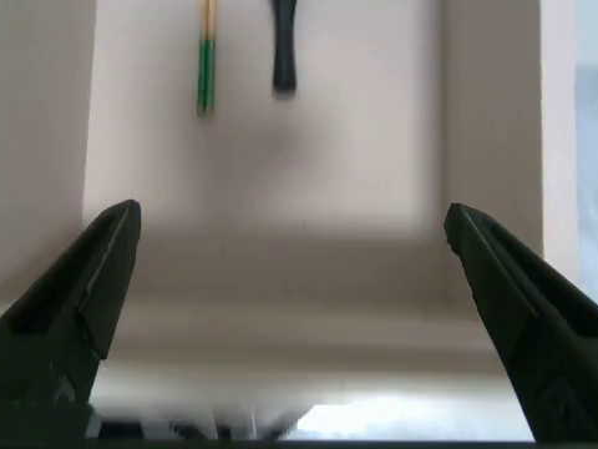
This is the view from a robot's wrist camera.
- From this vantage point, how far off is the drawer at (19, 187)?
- Around 26.5 centimeters.
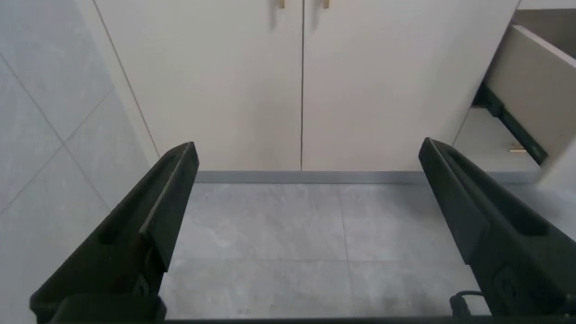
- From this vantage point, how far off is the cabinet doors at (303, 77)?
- Around 69.6 centimeters.
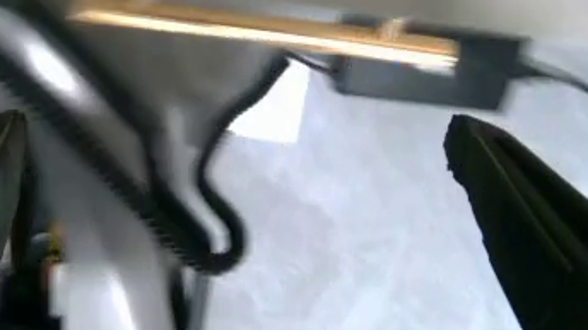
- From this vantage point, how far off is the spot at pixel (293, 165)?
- Around 72.6 centimeters.
